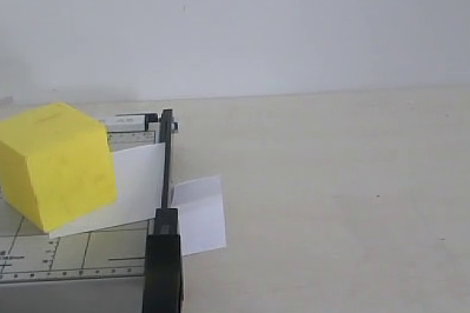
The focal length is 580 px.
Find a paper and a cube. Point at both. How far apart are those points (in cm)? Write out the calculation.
Paper: pixel (140, 166), depth ≈ 47.0 cm
Cube: pixel (51, 150), depth ≈ 37.5 cm
Gap in the image plane ≈ 4.6 cm
Depth gap = 47.0 - 37.5 = 9.5 cm
Distance = sqrt(gap in the image plane^2 + depth gap^2) = sqrt(4.6^2 + 9.5^2) = 10.6 cm
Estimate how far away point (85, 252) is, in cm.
38.1
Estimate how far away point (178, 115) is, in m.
0.636
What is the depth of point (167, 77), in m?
0.656
